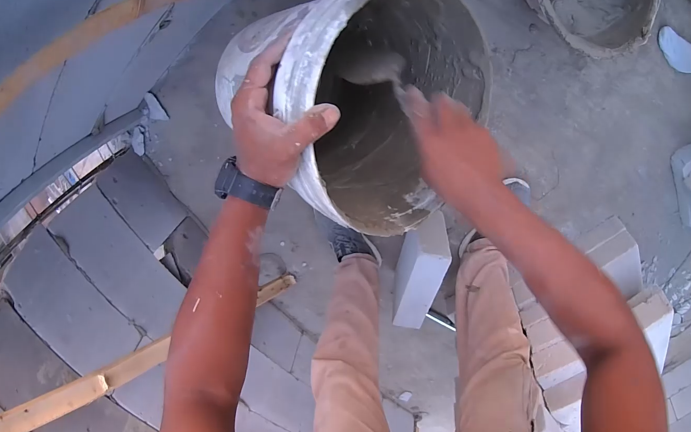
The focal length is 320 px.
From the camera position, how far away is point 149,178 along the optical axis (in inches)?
33.27

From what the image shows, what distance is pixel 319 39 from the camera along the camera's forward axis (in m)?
0.250

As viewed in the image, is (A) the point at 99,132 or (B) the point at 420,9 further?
(A) the point at 99,132

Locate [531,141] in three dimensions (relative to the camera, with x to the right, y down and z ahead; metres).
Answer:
(0.442, -0.184, 0.662)

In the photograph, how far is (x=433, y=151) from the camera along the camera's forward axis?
336mm

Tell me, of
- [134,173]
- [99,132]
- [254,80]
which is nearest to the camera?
[254,80]

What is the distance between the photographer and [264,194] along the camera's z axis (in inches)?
11.99

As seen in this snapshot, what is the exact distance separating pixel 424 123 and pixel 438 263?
0.393 meters

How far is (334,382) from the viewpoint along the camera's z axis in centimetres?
54.7

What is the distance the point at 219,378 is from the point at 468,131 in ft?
1.193

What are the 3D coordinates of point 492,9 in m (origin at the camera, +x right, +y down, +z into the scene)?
(0.297, -0.441, 0.522)

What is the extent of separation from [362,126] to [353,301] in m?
0.393

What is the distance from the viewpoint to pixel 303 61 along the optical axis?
10.07 inches

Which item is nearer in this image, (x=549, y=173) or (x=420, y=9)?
(x=420, y=9)

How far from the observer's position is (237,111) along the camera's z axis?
0.272 m

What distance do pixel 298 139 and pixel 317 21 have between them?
11.5cm

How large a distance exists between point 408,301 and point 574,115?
0.616 meters

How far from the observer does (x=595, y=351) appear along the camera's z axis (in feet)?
0.729

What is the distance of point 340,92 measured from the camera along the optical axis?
62.9 cm

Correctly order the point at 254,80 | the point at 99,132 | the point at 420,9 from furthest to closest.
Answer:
1. the point at 99,132
2. the point at 420,9
3. the point at 254,80

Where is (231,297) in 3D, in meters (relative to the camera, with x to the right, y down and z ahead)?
(-0.111, 0.077, 0.288)

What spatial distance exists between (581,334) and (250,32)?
1.938 ft

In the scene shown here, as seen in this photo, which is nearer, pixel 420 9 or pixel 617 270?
pixel 420 9
